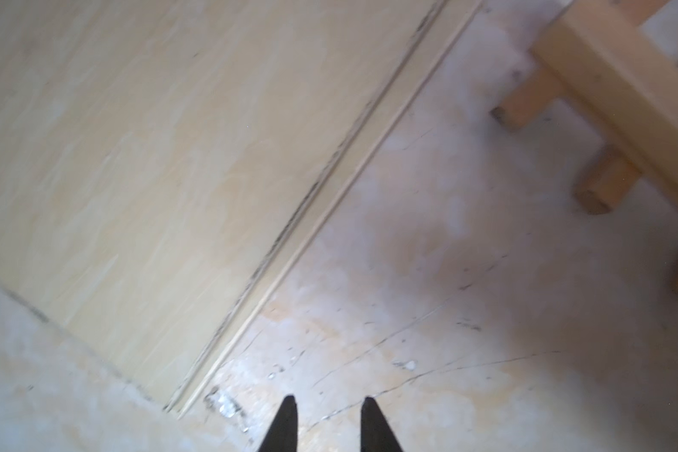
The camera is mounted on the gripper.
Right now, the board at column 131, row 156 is 17.4 centimetres from the gripper tips.
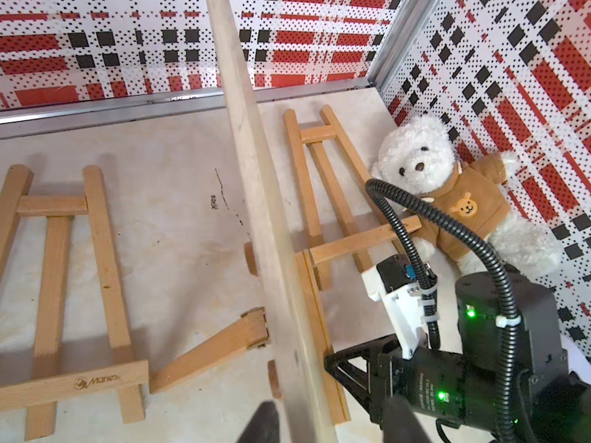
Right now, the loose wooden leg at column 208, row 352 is 28.0 centimetres from the gripper tips.
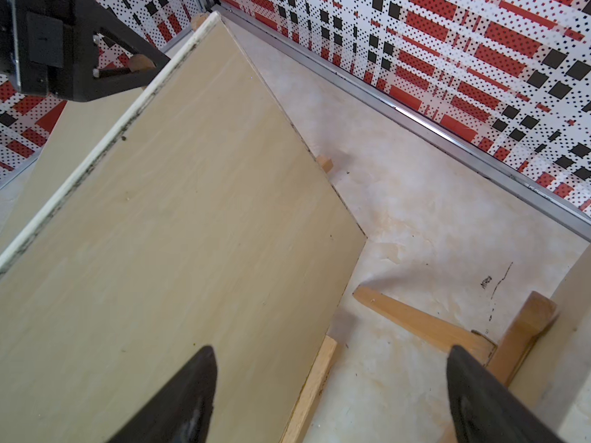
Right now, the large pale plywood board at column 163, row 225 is 12.8 centimetres from the gripper tips.
